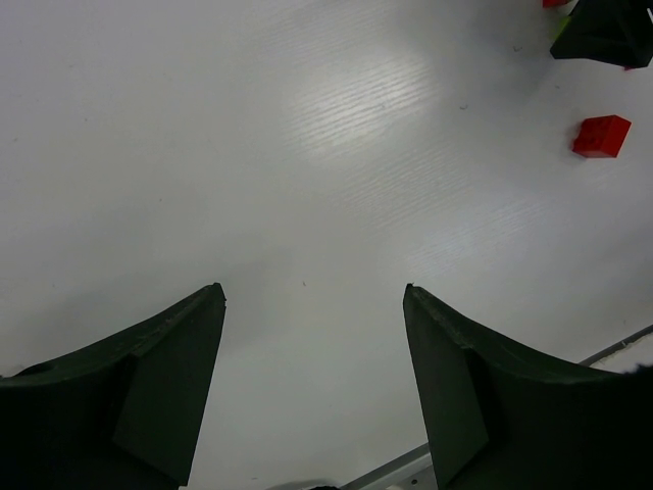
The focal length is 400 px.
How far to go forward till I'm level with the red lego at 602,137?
20.6cm

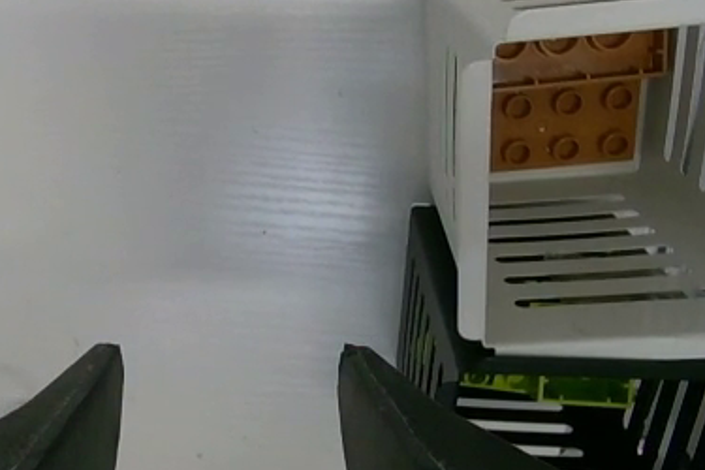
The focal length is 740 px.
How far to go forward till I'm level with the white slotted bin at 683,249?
5.9cm

